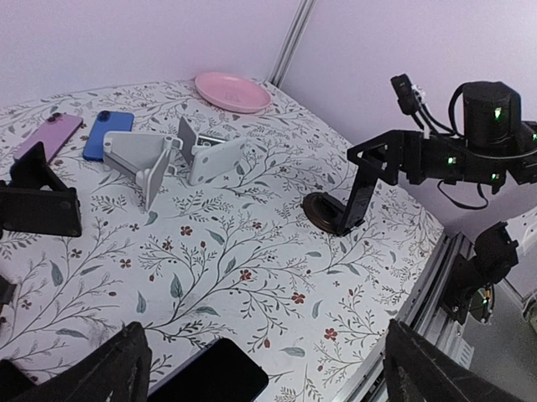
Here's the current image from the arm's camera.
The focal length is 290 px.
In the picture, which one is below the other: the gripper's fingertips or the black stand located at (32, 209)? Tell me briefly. The gripper's fingertips appear below the black stand located at (32, 209) in the picture.
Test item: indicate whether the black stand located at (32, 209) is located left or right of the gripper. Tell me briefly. Looks like left.
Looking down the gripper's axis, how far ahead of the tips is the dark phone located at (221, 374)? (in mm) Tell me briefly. 81 mm ahead.
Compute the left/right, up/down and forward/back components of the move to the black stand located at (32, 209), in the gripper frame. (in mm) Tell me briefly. You'd move 260 mm left, 31 mm down and 152 mm forward.
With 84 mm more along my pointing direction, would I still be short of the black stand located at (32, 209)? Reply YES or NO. YES
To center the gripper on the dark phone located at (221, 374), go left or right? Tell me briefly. Left, that's it.
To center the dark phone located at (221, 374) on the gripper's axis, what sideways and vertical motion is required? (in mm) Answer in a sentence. It's 44 mm left and 175 mm down in the gripper's frame.
